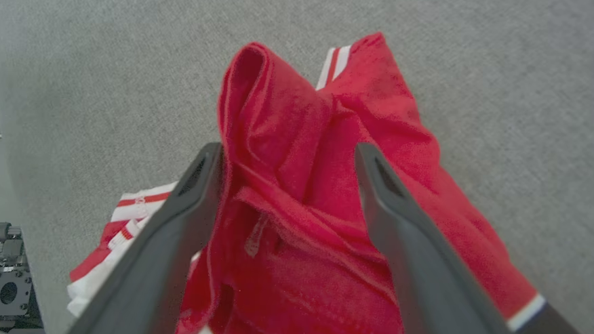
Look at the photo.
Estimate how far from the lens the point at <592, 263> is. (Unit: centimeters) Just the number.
13.6
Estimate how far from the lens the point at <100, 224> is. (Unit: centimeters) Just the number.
18.7
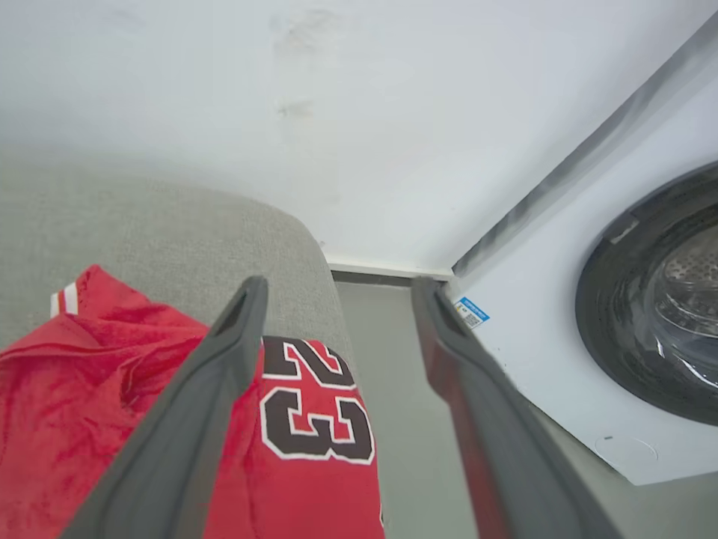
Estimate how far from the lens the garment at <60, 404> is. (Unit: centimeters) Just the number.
15.9
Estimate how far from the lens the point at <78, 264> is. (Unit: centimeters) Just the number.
23.1
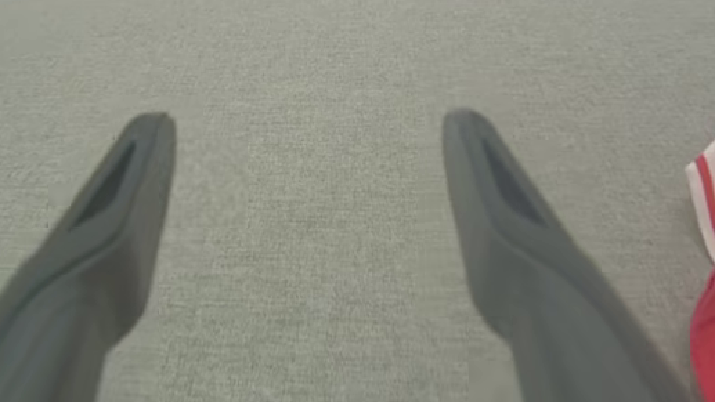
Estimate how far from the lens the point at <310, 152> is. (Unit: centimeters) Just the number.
30.8
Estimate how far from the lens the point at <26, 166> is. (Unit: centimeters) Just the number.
31.1
